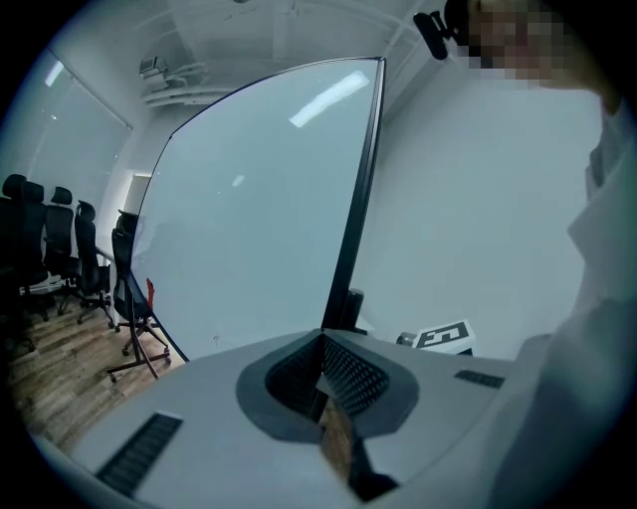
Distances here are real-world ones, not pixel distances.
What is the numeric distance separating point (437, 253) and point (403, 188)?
2.504 feet

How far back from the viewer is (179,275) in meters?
0.28

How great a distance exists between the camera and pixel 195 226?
0.28 meters

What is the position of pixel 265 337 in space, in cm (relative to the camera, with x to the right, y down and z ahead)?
(-8.1, 12.7, 20.2)

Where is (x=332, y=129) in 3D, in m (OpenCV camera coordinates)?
(0.022, -0.192, 0.193)

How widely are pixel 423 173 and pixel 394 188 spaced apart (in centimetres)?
37.0

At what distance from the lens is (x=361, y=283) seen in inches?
62.05

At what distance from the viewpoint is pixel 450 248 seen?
756mm

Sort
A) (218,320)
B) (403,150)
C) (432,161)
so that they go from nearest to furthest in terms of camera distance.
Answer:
(218,320) → (432,161) → (403,150)

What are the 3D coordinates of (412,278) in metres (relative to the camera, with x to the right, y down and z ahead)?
(0.687, 0.187, 0.992)

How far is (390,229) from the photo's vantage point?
1348 mm

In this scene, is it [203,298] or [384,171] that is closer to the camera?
[203,298]

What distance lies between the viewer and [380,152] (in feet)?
5.91

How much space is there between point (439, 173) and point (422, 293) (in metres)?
0.92

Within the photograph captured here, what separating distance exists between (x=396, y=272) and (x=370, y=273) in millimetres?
346

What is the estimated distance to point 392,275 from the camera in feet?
3.90

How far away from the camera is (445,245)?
31.28 inches

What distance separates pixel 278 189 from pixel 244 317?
8.26 inches

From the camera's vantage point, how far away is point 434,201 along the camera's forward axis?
922 mm

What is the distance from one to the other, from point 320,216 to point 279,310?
141 millimetres

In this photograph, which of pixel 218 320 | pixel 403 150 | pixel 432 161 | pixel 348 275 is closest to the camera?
pixel 348 275

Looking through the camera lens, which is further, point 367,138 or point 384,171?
point 384,171

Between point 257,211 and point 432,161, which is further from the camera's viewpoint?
point 432,161
